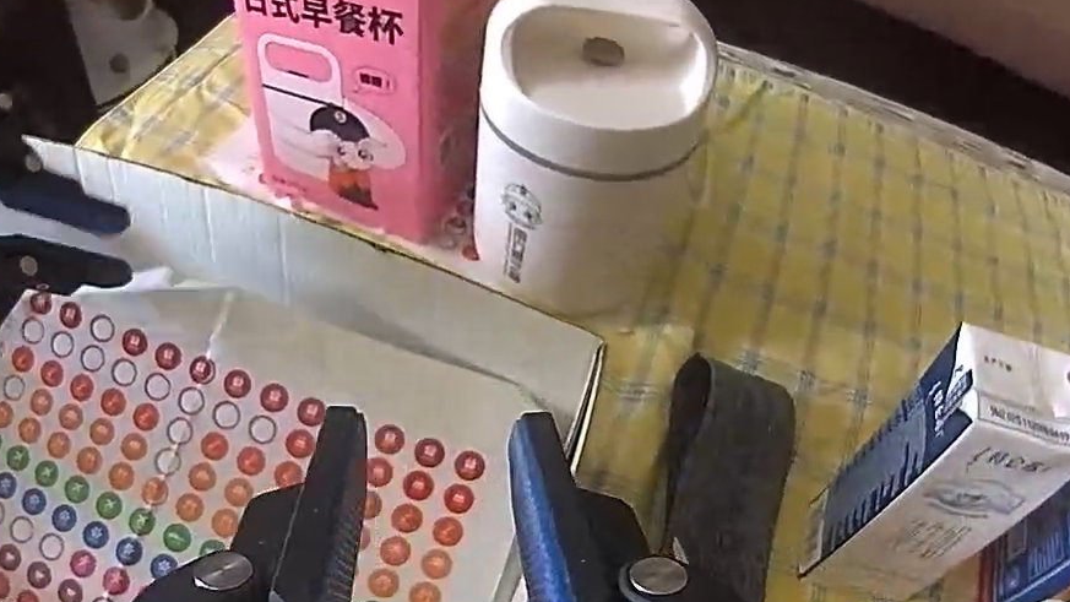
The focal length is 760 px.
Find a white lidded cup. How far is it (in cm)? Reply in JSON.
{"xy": [590, 144], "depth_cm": 26.6}
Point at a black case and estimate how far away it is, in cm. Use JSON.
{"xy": [724, 450], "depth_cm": 27.0}
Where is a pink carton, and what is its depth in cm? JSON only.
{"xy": [369, 45], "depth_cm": 30.5}
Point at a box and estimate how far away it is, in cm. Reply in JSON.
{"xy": [553, 364], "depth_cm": 25.9}
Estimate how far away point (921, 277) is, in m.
0.36
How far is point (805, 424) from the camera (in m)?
0.30
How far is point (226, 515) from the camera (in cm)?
26.8
